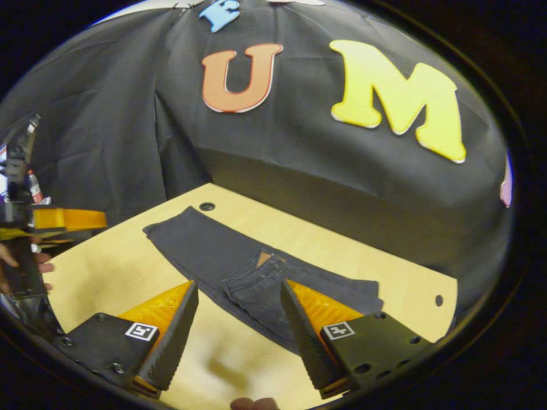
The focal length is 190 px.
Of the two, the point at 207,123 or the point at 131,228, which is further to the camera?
the point at 207,123

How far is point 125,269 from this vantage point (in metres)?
0.305

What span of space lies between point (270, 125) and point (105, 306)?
692 millimetres

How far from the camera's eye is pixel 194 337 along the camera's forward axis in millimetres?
213

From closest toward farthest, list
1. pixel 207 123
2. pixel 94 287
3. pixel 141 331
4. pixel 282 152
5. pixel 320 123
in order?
pixel 141 331
pixel 94 287
pixel 320 123
pixel 282 152
pixel 207 123

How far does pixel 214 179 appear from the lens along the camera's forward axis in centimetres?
79.0

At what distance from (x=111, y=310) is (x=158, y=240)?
264mm

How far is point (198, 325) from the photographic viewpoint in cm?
23.9

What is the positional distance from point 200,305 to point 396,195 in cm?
52.7

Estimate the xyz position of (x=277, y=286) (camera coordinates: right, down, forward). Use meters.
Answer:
(0.014, 0.177, 0.321)

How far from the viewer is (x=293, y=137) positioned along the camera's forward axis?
48.9 cm

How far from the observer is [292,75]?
400mm

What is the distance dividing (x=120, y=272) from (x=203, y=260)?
8.66 inches

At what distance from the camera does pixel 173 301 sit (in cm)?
9.3

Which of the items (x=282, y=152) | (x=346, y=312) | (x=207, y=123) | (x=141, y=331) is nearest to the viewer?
(x=141, y=331)

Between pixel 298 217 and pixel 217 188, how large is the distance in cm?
39.2

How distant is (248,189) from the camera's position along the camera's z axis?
0.699 m

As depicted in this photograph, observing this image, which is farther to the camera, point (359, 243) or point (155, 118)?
point (155, 118)

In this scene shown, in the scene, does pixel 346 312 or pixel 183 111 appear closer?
pixel 346 312

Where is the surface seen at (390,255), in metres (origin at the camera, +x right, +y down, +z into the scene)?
(0.389, 0.175, 0.485)

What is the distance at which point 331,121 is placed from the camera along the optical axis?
413mm

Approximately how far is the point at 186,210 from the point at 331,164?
0.486 meters

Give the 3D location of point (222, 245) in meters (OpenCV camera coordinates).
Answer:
(-0.127, 0.118, 0.439)
